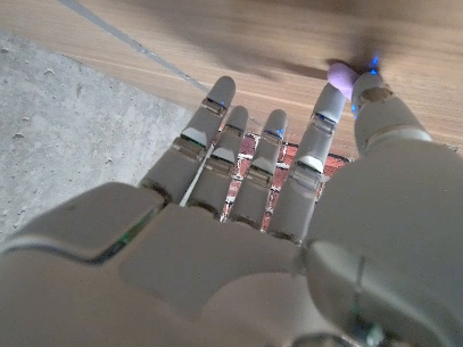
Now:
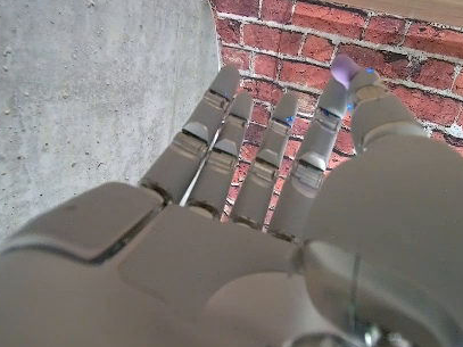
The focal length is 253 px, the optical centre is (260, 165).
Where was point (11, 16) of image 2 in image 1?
[36, 181]
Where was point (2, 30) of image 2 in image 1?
[24, 193]
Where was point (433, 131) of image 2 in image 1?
hidden
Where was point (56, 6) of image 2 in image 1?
[78, 167]
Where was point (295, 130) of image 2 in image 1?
hidden
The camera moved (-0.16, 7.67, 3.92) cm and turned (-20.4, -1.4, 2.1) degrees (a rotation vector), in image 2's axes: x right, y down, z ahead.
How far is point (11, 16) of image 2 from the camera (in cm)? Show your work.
Same point in image 1: (36, 181)
Lens distortion: small, but non-square pixels can throw off triangulation
Depth: about 31.8 cm
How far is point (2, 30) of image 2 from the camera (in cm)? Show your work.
Same point in image 1: (24, 193)
Lens distortion: small, but non-square pixels can throw off triangulation
Depth: about 31.5 cm
